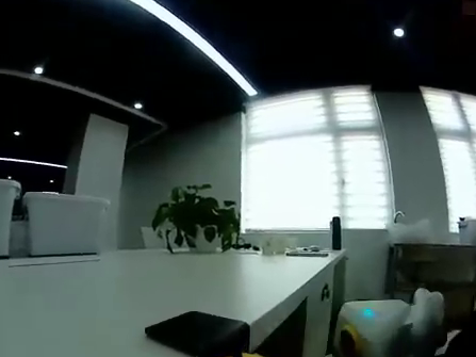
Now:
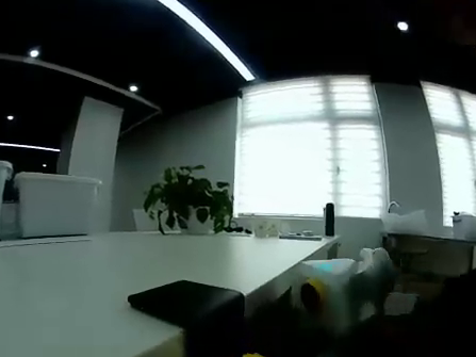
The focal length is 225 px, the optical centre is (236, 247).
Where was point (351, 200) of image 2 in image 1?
[357, 212]
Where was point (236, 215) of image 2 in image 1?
[244, 231]
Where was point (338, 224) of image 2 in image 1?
[344, 237]
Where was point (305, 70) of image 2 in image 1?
[307, 82]
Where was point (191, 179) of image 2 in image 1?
[197, 198]
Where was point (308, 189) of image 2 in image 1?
[313, 202]
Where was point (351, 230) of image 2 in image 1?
[358, 242]
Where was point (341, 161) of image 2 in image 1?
[345, 173]
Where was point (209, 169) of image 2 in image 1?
[215, 187]
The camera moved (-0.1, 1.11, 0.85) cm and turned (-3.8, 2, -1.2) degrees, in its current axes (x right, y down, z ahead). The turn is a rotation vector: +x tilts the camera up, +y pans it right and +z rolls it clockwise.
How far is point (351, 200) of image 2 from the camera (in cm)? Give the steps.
In image 1: (357, 212)
Lens distortion: too large to triangulate
Depth ≈ 205.4 cm
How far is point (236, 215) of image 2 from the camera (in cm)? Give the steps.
In image 1: (244, 231)
Lens distortion: small
Without the rotation = (244, 231) rotated by (3.8, -2, 1.2) degrees = (237, 216)
Shift in x = 237 - 236 = 1 px, too small to triangulate
Depth ≈ 263.5 cm
